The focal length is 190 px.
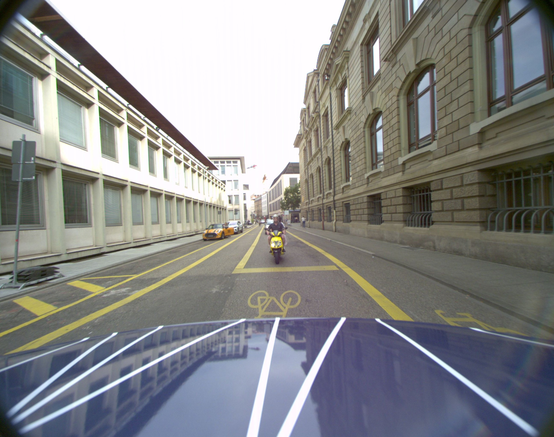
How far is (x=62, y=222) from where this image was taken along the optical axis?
7911 mm

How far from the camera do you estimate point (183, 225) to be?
19448 mm

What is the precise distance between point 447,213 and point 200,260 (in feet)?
31.4

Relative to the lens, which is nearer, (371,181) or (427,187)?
(427,187)

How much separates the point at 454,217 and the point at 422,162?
274 cm

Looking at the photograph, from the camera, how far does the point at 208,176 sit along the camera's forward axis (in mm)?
27324

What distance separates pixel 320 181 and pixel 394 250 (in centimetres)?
1681

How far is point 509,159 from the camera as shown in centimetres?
492

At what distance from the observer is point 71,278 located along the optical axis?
20.9 feet

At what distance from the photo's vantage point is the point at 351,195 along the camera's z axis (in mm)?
14151

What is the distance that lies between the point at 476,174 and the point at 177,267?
10.3 meters

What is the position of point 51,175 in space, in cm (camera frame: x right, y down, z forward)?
(-895, -177, 769)

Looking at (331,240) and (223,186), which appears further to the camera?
(223,186)

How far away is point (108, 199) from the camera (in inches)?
439

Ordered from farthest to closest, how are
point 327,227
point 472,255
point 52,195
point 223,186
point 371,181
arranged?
point 223,186
point 327,227
point 371,181
point 52,195
point 472,255

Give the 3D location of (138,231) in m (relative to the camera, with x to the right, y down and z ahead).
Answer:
(-9.28, 0.74, 12.93)

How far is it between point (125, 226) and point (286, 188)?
1942 inches

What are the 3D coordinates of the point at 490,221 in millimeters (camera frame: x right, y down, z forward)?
(5997, 32, 5496)

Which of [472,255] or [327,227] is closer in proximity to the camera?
[472,255]

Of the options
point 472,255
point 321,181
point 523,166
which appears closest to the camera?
point 523,166

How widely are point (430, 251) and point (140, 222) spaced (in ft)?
53.5

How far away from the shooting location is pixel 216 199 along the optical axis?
3266 centimetres

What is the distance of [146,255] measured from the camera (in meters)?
10.2
